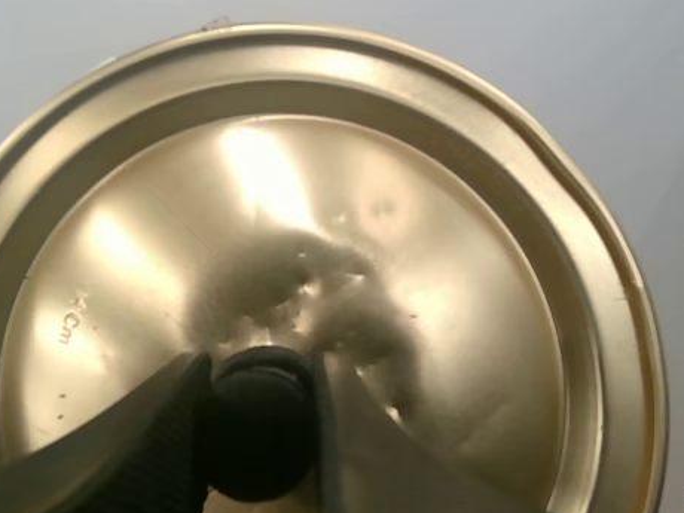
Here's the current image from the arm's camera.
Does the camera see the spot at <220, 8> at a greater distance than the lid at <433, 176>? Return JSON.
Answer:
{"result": true}
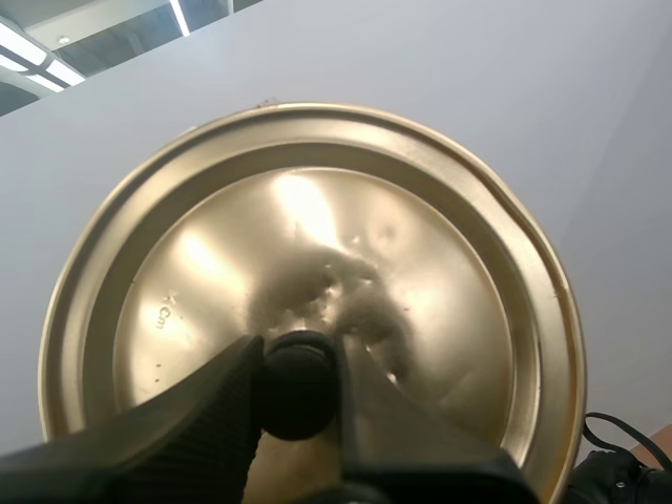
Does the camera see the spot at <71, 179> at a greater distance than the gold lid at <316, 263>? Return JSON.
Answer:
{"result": true}
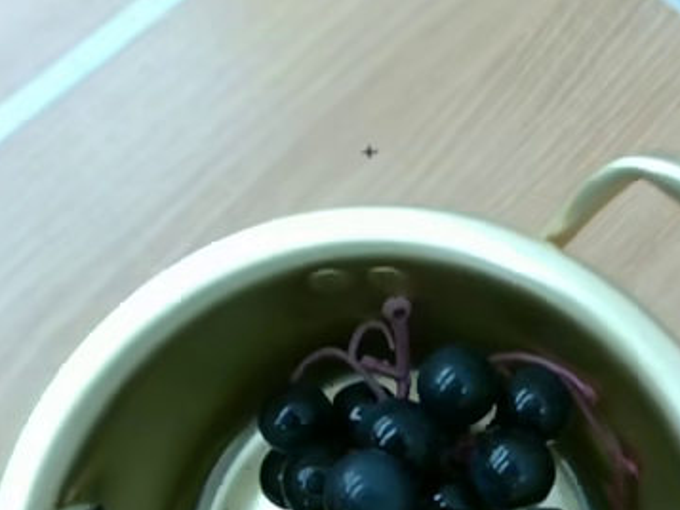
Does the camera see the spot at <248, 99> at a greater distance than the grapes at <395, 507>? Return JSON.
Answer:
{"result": true}
